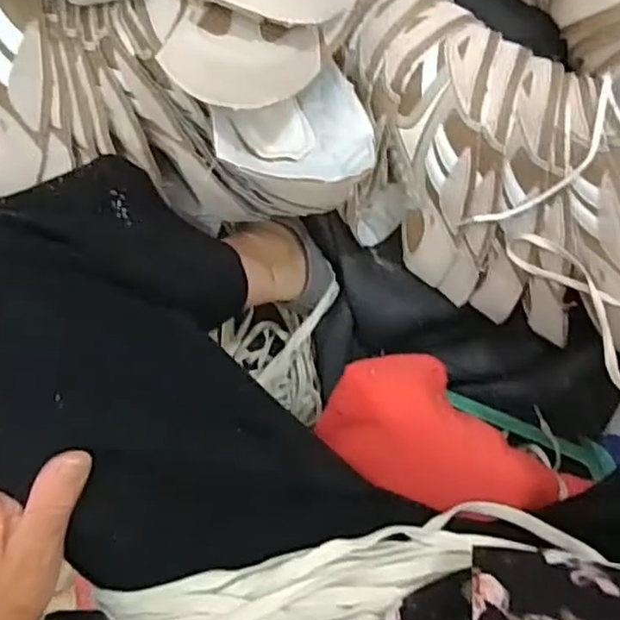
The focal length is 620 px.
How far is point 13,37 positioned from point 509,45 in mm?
416

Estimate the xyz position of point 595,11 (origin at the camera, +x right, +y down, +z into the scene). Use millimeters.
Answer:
(239, -250, 478)

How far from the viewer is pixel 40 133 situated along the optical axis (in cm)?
50.3

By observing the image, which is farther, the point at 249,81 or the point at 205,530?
the point at 249,81

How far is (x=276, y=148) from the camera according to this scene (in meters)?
0.495

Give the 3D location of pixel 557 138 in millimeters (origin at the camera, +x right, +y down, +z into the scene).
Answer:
(202, -143, 488)

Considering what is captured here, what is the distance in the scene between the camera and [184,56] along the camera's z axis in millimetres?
392

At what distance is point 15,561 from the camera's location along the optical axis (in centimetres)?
31.5

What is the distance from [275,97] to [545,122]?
0.230 meters

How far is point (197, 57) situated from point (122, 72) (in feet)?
0.403

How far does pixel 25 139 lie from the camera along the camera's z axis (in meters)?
0.503

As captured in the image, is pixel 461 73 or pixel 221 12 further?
pixel 461 73

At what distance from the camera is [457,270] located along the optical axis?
0.576 m

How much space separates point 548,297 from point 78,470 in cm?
40.1

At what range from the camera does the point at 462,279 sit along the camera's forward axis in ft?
1.903

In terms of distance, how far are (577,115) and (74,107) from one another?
0.415 meters

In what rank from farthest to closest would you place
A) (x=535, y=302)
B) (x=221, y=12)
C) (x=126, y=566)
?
1. (x=535, y=302)
2. (x=221, y=12)
3. (x=126, y=566)

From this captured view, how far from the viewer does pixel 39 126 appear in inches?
19.74

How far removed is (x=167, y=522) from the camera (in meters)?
0.347

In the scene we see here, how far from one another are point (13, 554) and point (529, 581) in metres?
0.231

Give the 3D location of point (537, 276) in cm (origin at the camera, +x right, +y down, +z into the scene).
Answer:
(19.8, -3.5, 54.4)

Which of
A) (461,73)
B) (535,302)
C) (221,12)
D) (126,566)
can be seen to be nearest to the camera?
(126,566)

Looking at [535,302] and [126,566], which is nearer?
[126,566]
